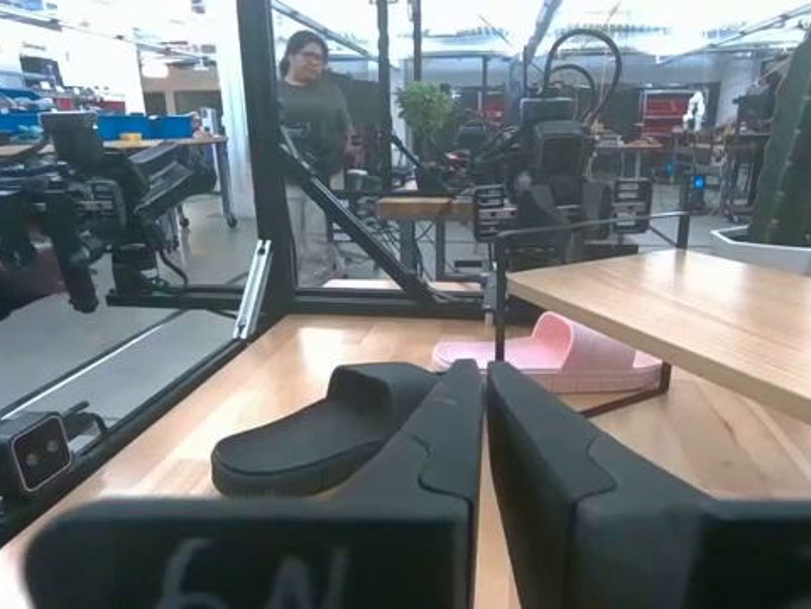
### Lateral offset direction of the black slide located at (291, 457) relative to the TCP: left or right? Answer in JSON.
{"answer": "left"}

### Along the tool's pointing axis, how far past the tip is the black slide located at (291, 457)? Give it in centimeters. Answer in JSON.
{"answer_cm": 23.6}

